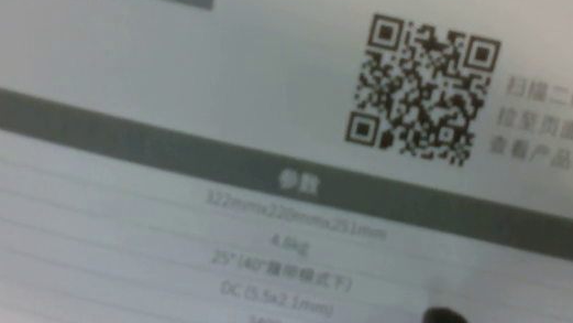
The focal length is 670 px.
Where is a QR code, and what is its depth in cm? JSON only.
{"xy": [423, 82], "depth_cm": 12.0}
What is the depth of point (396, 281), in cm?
12.5
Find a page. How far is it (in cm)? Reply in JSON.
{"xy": [270, 130], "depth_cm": 12.4}
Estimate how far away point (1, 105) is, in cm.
12.9
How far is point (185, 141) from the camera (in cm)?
12.6
